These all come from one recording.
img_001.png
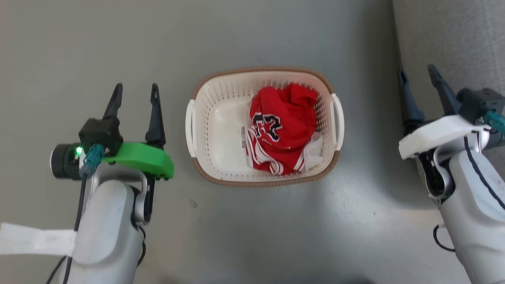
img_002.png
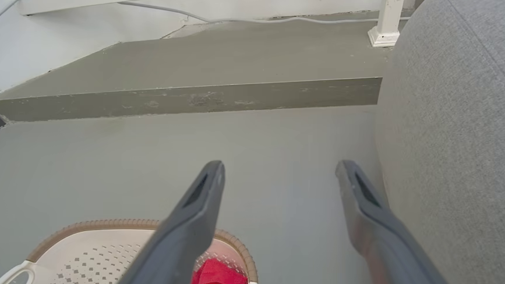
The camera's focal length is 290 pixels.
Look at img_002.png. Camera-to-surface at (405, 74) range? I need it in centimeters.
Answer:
30.5 cm.
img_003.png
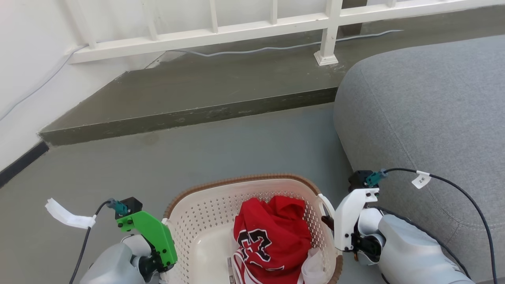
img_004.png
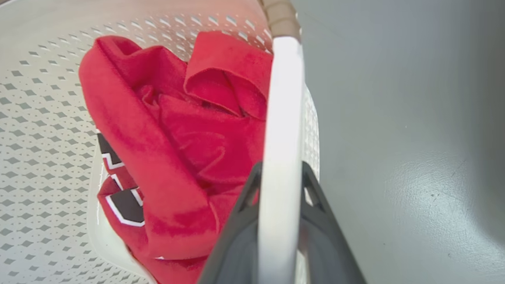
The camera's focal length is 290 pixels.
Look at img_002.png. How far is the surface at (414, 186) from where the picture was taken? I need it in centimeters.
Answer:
26.4 cm.
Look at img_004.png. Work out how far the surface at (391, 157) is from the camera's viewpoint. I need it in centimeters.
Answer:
19.8 cm.
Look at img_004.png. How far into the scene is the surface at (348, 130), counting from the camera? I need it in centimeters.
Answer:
21.4 cm.
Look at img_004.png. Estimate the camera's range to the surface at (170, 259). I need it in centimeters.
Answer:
17.4 cm.
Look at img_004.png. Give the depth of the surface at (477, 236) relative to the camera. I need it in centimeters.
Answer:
18.0 cm.
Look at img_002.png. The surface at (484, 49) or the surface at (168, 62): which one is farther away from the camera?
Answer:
The surface at (168, 62).
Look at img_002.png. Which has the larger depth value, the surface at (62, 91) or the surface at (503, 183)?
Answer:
The surface at (62, 91).
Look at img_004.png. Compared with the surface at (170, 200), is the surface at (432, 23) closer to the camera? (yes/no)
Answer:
No.
